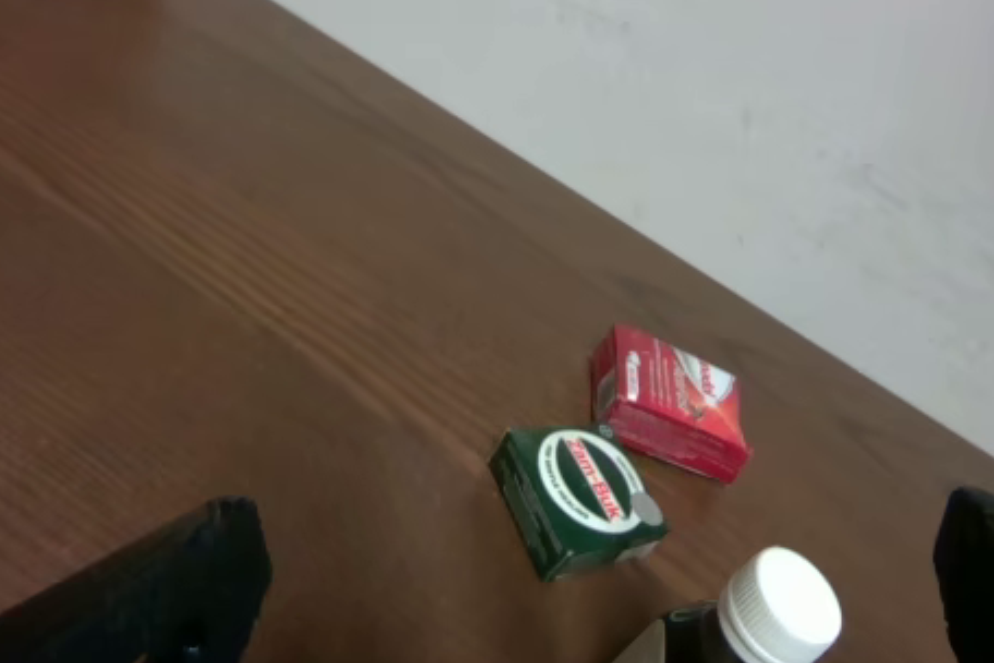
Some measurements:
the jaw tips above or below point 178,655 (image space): above
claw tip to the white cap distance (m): 0.124
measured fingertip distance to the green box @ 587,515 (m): 0.216
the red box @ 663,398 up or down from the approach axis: down
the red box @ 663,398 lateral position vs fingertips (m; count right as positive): 0.041
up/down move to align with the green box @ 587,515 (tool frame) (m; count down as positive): 0.151
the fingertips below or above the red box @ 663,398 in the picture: below
